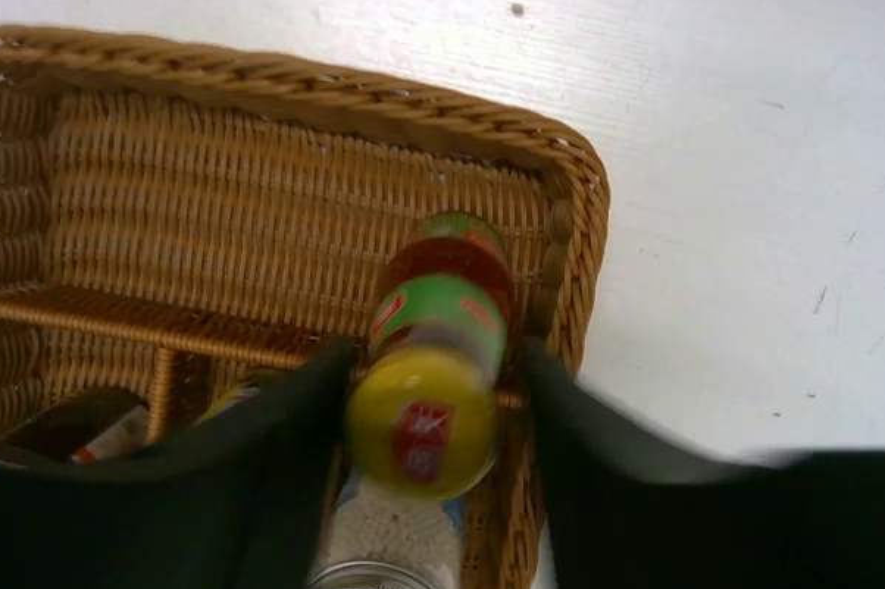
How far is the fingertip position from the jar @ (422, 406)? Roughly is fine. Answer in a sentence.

The gap is 2 centimeters.

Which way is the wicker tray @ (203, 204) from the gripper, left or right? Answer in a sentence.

The answer is left.

